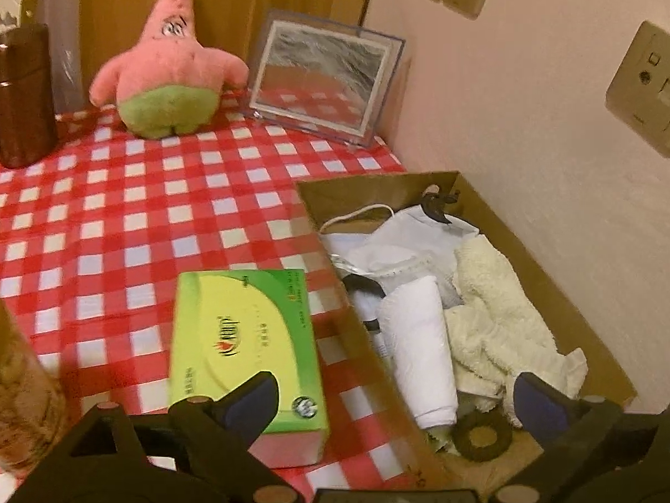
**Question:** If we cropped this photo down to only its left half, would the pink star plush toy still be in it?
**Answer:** Yes.

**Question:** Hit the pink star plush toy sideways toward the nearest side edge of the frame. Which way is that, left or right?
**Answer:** Left.

